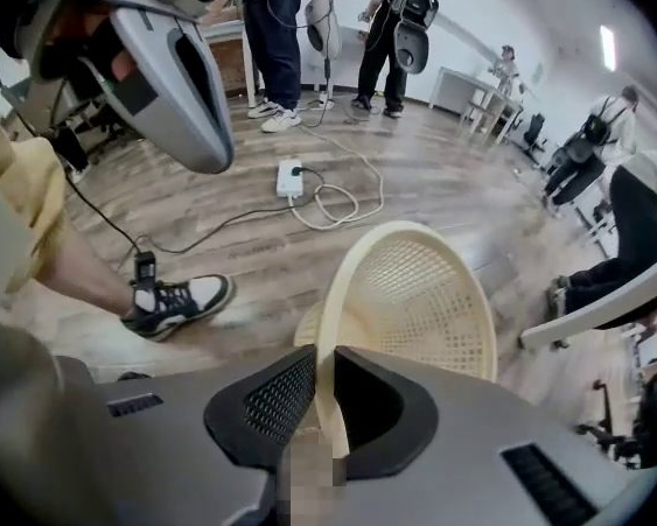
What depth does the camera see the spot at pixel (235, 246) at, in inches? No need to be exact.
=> About 19 inches.
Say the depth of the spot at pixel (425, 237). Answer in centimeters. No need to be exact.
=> About 18 centimeters.
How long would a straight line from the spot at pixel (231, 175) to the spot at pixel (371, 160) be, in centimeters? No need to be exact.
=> About 68 centimeters.
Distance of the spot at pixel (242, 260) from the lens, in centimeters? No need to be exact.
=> About 47 centimeters.
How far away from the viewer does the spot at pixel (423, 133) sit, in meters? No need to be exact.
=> About 1.23 meters.
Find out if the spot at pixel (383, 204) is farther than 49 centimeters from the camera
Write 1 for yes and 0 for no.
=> 1
